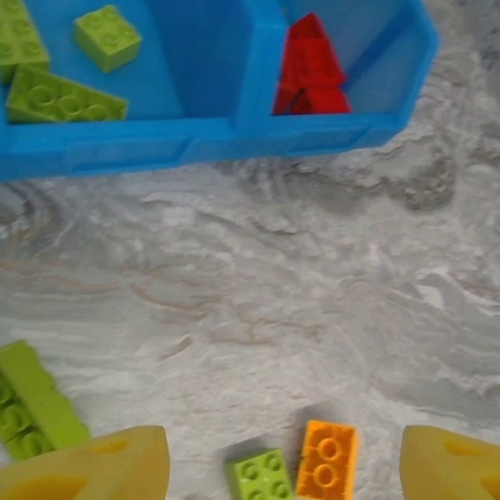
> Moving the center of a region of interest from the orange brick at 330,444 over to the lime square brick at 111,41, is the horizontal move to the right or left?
Left.
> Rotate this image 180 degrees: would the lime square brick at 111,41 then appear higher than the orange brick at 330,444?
No.
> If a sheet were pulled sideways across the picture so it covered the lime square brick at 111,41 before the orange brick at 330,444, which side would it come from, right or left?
Left.
